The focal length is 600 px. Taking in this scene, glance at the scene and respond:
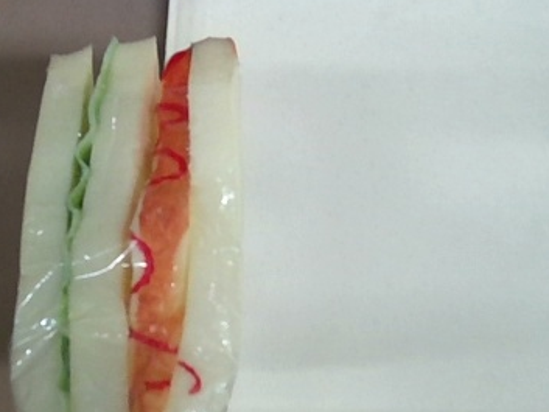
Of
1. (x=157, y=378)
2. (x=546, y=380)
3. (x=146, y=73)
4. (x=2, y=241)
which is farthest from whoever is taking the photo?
(x=546, y=380)

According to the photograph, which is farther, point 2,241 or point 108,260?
point 2,241

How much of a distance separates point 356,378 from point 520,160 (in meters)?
0.14

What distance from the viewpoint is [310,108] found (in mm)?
276

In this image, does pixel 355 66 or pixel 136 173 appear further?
pixel 355 66

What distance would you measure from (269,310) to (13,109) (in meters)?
0.15

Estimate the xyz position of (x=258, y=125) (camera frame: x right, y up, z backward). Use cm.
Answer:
(-0.8, 3.7, -27.4)

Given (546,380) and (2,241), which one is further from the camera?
(546,380)

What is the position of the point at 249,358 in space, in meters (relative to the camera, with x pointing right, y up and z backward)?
(-0.013, -0.078, -0.311)

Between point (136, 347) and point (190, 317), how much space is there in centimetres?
1.1

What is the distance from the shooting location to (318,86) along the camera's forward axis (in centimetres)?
27.3

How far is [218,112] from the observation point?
0.412ft

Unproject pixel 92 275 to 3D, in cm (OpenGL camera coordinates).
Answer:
(-3.4, -1.3, -10.9)

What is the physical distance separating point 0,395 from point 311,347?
16.2cm

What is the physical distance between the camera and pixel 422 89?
0.28 meters

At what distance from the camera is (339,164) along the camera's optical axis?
0.29 meters

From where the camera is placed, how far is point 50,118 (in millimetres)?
126

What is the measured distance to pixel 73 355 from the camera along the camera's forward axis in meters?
0.10

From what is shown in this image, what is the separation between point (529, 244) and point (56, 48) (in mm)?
249

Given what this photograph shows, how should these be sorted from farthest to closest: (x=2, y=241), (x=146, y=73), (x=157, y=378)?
(x=2, y=241) > (x=146, y=73) > (x=157, y=378)

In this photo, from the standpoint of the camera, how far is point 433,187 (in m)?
0.30

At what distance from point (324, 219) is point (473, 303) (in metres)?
0.10

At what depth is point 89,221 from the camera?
11.3 centimetres
